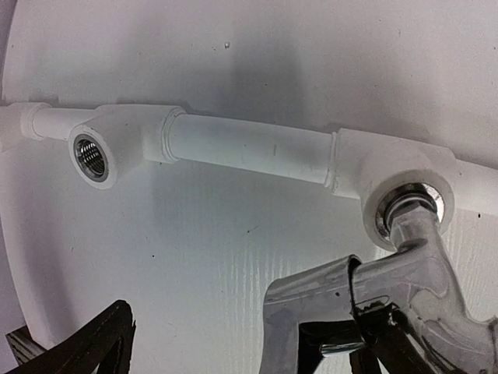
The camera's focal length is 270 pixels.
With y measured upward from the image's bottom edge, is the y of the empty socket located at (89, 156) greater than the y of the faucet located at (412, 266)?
yes

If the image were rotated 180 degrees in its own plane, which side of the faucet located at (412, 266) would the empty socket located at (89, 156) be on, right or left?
right

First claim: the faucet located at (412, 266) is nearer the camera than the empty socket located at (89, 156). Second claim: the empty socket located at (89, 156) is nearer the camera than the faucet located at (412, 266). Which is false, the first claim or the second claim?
the second claim

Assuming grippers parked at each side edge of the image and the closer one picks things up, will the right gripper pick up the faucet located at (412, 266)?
yes

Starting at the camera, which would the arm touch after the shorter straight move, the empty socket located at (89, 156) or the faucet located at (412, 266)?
the faucet

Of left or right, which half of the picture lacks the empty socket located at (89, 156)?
right

